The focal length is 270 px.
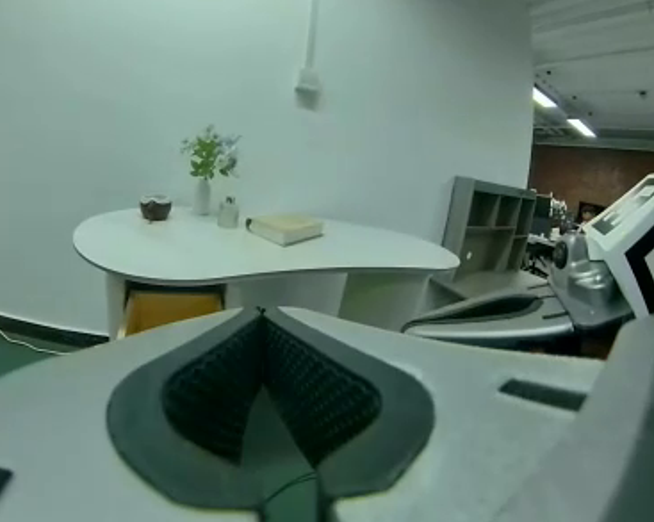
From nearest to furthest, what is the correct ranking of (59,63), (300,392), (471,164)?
(300,392), (59,63), (471,164)

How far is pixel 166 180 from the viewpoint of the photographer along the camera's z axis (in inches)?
34.26

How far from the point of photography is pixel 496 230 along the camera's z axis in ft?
5.940

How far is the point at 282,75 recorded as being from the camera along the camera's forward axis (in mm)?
910

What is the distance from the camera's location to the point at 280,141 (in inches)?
40.02

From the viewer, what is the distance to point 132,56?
61.5cm

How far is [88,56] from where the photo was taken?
53.1 cm

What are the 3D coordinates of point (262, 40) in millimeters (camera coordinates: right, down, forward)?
(-218, -877, 814)

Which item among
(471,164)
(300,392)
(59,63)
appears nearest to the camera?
(300,392)

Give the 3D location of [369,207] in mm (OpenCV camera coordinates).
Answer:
(216, -256, 1340)

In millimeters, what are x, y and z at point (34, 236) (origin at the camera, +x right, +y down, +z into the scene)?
(-1155, -8, 699)

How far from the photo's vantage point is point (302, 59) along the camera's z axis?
91.9 centimetres

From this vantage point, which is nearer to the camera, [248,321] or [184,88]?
[248,321]

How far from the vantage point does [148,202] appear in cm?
66.3

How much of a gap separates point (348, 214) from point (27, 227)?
4.723 feet

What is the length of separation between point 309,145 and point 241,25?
1.929 feet

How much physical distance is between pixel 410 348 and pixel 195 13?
121.8 cm

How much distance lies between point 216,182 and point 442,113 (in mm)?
1286

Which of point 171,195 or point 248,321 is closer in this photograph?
point 248,321

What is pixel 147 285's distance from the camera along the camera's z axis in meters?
0.582

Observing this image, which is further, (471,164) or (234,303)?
(471,164)

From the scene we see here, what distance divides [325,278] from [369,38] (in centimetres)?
118.0

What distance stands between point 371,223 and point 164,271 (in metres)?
1.081
